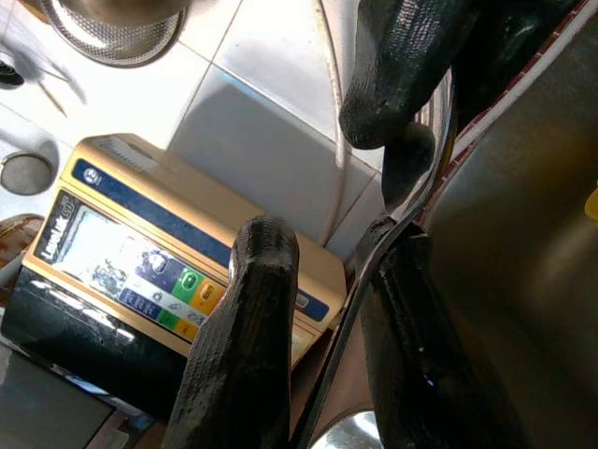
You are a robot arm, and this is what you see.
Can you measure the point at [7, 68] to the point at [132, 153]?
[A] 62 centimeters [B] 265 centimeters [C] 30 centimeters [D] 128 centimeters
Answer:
[C] 30 centimeters
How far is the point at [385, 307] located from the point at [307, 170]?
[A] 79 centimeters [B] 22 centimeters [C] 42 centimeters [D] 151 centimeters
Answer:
[C] 42 centimeters
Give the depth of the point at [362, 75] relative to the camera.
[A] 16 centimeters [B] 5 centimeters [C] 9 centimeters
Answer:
[C] 9 centimeters
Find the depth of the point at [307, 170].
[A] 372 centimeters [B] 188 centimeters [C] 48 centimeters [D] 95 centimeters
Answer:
[C] 48 centimeters
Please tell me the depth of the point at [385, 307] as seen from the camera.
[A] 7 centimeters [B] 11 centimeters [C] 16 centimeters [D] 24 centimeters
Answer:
[A] 7 centimeters
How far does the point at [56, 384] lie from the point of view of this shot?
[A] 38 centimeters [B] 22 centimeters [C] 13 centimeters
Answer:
[A] 38 centimeters
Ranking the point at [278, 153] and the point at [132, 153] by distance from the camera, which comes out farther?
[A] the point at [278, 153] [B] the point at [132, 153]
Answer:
[A] the point at [278, 153]
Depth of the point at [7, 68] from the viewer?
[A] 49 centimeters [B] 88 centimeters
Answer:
[A] 49 centimeters
